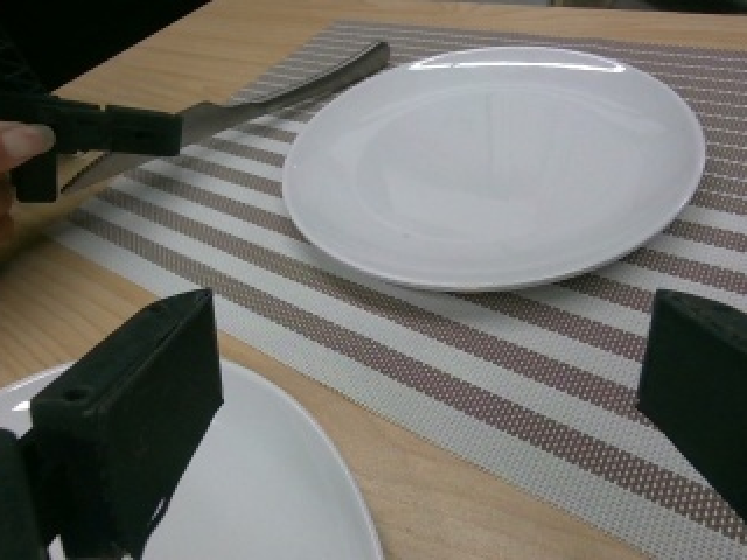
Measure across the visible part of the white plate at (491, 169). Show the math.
True span ≈ 19.4 cm
Edge pixels: (282, 186), (704, 151)
Apparent span = √((704 - 282)² + (186 - 151)²) = 423 px
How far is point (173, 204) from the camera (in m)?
0.296
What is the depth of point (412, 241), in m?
0.231
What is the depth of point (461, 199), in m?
0.247
